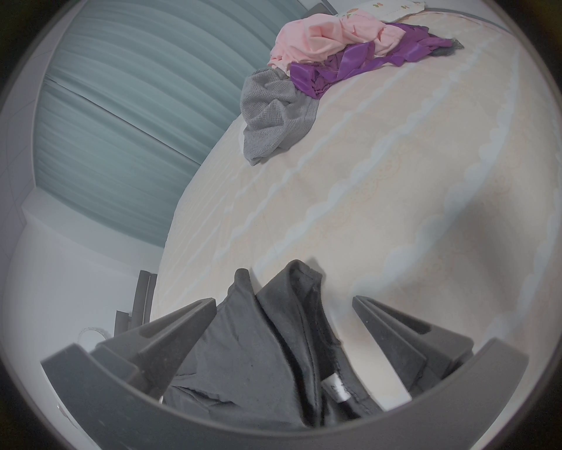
pixel 220,249 or pixel 340,194 in front - pixel 340,194
estimated depth of pixel 229,205 - 28.9 centimetres
depth to pixel 297,219 - 15.5 centimetres
